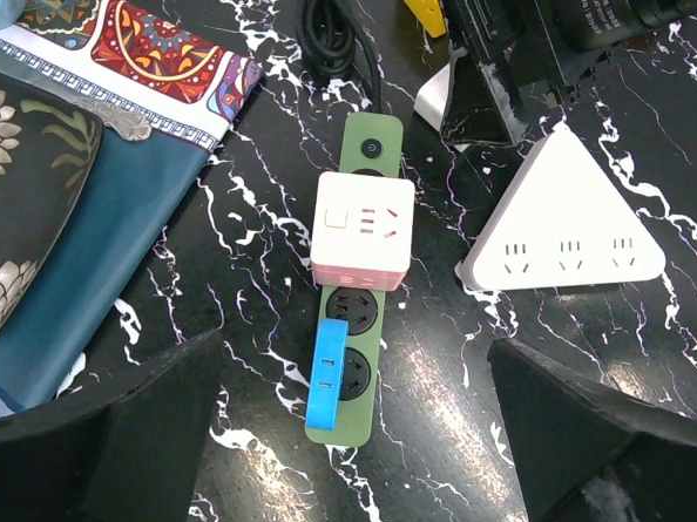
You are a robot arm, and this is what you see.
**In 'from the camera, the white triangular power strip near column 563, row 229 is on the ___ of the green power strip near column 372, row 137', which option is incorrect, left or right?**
left

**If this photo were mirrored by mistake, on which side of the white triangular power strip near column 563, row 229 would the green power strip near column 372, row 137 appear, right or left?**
right

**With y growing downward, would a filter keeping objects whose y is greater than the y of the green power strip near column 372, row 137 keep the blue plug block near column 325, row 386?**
yes

